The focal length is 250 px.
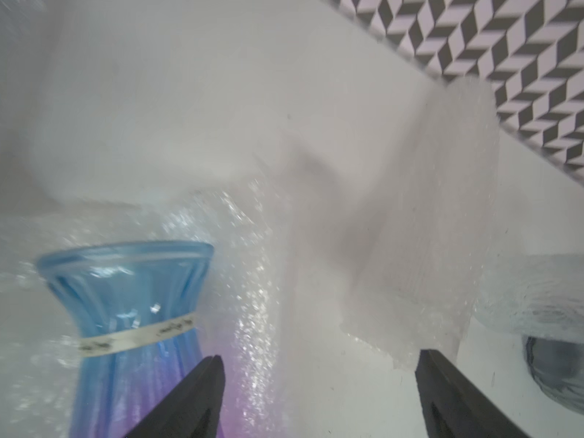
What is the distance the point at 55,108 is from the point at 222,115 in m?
0.14

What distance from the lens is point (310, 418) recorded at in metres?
0.23

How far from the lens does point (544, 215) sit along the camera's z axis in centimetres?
35.3

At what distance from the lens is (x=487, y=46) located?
0.31 meters

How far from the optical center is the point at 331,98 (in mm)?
309

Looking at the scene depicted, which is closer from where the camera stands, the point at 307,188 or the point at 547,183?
the point at 307,188

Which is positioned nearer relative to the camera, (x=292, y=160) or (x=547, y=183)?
(x=292, y=160)

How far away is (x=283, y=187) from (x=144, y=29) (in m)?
0.21

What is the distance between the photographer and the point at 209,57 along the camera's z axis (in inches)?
10.98

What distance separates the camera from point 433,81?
36.4 centimetres

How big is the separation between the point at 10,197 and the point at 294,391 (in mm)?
288

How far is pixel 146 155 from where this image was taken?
236mm

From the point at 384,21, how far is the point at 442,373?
395 mm

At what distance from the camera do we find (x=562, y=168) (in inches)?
15.61

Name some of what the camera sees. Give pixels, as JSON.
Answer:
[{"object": "vase", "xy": [126, 303]}]

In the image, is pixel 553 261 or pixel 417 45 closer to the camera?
pixel 553 261

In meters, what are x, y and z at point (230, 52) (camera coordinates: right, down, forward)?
(-0.070, -0.179, 0.287)

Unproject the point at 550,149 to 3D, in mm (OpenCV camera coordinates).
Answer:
(410, -104, 383)
